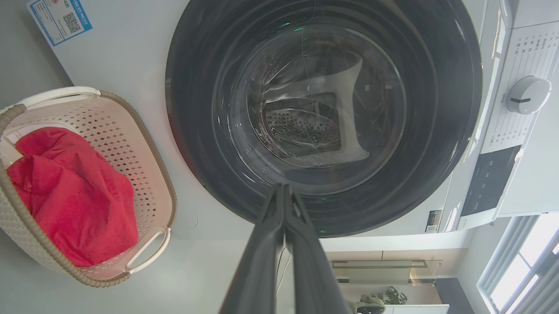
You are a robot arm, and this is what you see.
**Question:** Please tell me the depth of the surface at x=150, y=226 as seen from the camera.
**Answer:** Depth: 0.425 metres.

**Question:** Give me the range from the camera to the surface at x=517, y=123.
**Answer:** 0.289 metres.

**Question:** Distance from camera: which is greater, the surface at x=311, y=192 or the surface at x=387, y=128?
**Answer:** The surface at x=311, y=192.

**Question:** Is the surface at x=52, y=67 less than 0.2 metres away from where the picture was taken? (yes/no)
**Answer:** no

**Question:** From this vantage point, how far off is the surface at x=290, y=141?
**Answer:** 0.421 metres from the camera.

